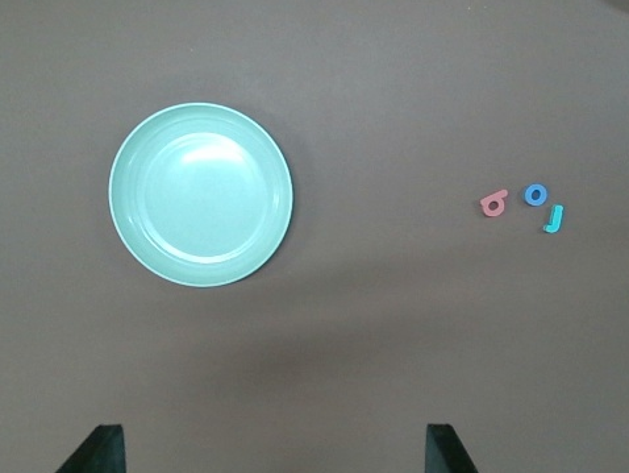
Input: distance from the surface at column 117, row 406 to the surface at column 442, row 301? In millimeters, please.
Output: ~405mm
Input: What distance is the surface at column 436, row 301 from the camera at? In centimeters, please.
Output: ~59.5cm
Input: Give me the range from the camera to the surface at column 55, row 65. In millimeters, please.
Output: ~551mm
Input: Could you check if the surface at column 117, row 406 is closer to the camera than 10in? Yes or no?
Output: no
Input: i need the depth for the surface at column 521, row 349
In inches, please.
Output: ~23.8in
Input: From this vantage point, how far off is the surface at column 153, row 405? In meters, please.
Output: ~0.602m
